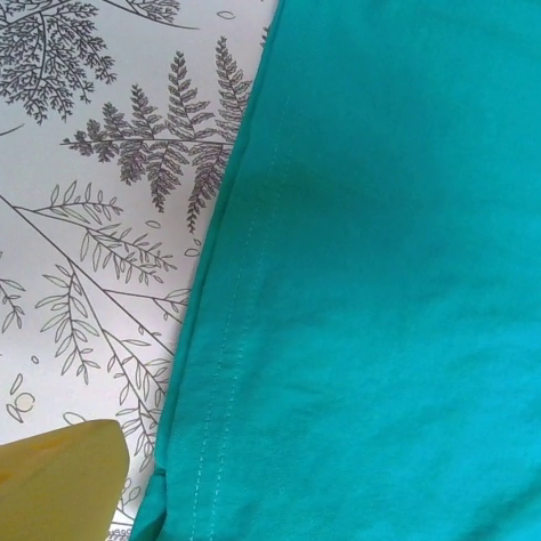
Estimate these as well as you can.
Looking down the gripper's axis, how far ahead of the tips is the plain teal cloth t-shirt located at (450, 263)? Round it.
0.10 metres
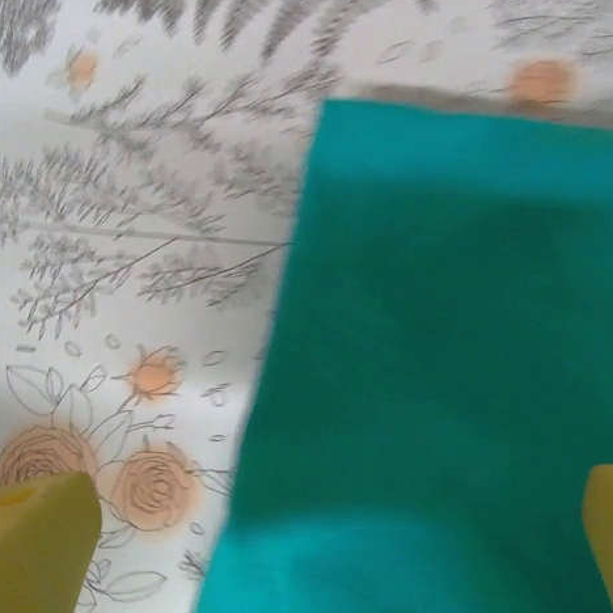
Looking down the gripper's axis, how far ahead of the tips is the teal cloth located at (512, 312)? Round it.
0.06 metres
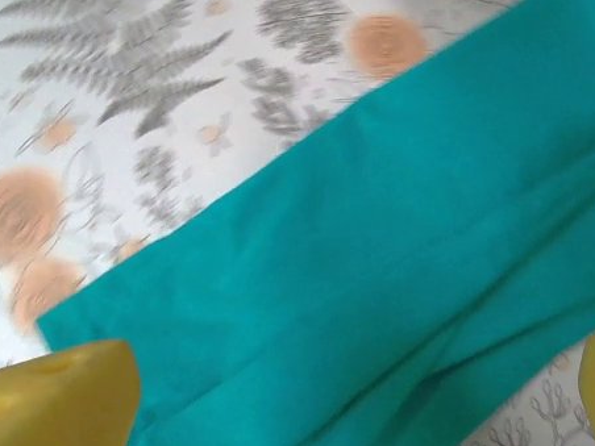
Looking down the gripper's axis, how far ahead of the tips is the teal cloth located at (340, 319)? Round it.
0.10 metres
